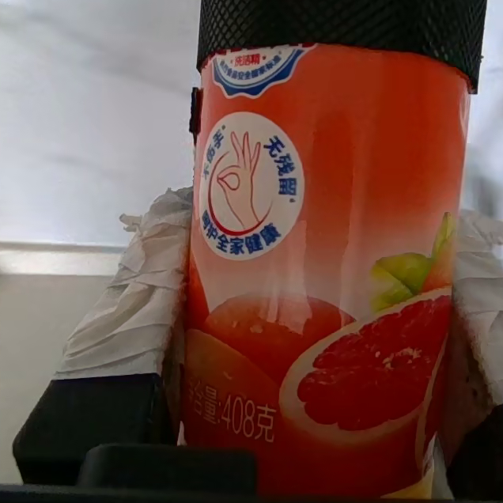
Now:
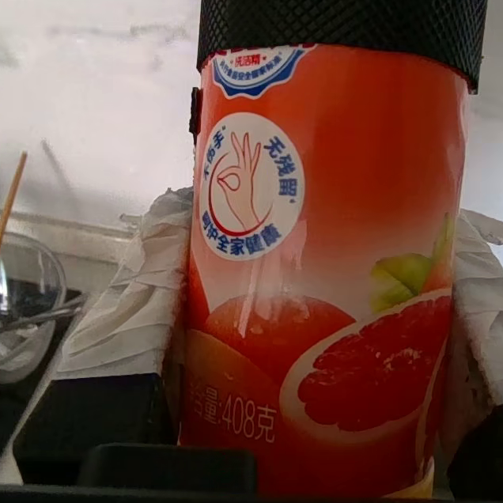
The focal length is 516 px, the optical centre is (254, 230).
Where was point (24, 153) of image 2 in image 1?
out of view
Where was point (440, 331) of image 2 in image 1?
on the gripper
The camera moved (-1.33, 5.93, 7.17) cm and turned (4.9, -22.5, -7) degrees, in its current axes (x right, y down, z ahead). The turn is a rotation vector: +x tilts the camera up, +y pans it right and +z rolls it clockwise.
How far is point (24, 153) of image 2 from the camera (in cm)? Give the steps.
In image 1: out of view, so can't triangulate
Depth by eye ≈ 56.5 cm
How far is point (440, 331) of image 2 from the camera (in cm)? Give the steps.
In image 1: it moves with the camera, so can't triangulate
Depth by eye ≈ 10.0 cm
